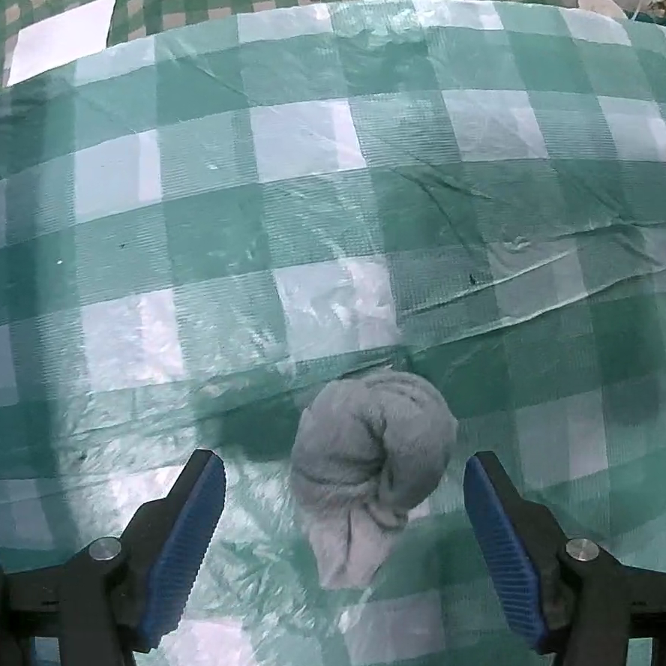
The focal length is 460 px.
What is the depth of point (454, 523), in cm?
14.2
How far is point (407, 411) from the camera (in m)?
0.108
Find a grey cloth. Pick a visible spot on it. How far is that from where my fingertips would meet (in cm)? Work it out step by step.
Where the fingertips would meet: pixel (340, 457), depth ~ 13.1 cm
Grey cloth: pixel (375, 439), depth ~ 11.0 cm
Forward = object depth - fingertip depth = 11.0 - 13.1 = -2.1 cm
Right of the fingertips ~ 0.9 cm
Down from the fingertips ~ -1.0 cm
Distance = sqrt(forward**2 + right**2 + down**2) = sqrt((-2.1)**2 + 0.9**2 + (-1.0)**2) = 2.5 cm
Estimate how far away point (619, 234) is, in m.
0.147
